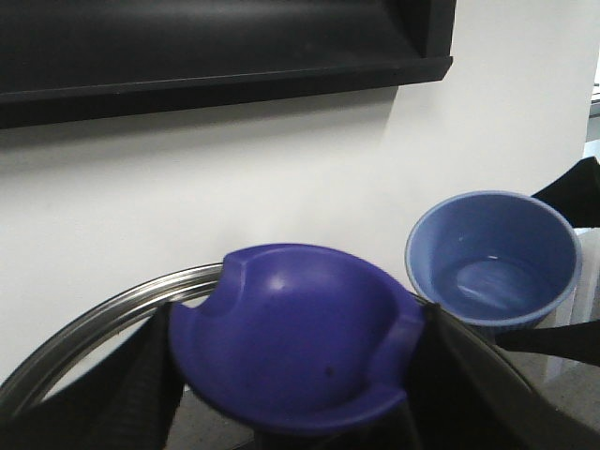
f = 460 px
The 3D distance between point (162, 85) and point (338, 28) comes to 6.8 in.
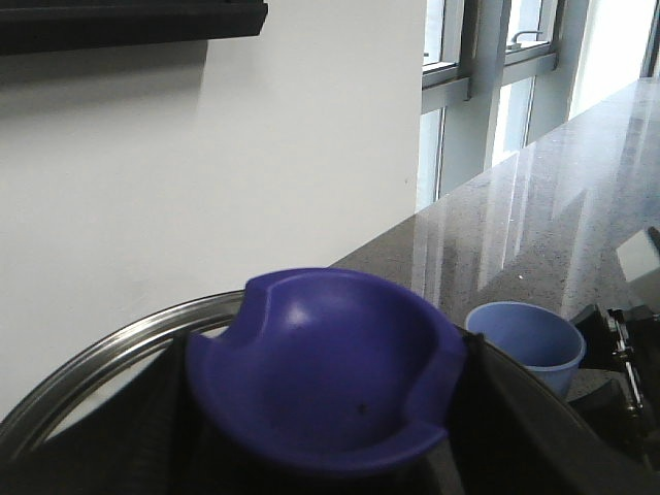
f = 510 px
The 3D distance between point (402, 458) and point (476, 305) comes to 21.3 in.
